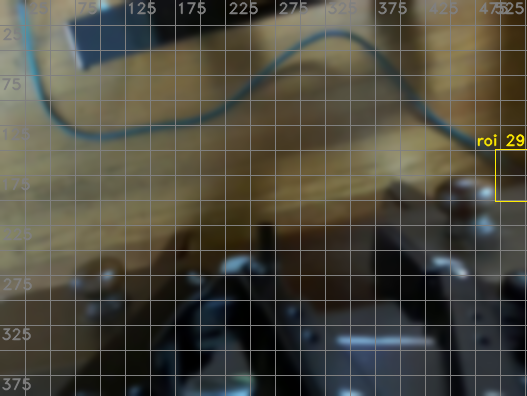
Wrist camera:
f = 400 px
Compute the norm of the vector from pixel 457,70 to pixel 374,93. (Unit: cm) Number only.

15.2

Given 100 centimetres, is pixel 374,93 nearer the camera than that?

yes

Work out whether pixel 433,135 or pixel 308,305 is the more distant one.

pixel 433,135

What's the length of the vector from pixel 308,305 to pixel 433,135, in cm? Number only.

75.2

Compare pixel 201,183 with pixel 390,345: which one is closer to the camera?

pixel 390,345

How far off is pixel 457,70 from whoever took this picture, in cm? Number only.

74.2

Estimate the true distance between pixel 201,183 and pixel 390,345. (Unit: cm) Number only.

71.8

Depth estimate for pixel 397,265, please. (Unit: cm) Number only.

14.0

